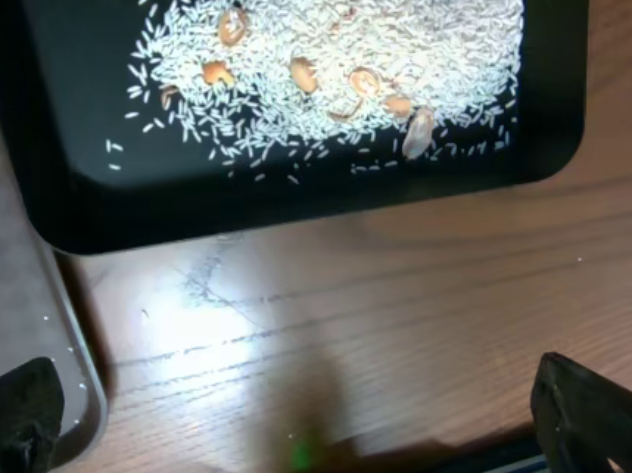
Input: Is the gripper's aim off the rice crumbs by no more than 30 mm? (yes/no)
Output: no
Input: The gripper needs to line up with the black tray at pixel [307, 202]; what side-to-side move does that take (millimeters)? Reply in plain English.
Output: The lateral move that lines the hand up with the black tray is 10 mm right.
Input: Along the gripper's pointing direction, how far is the fingertip plane from the rice crumbs (millimeters)? Reply in plain English.
Output: Along where the gripper points, the separation between its tips and the rice crumbs is 193 mm.
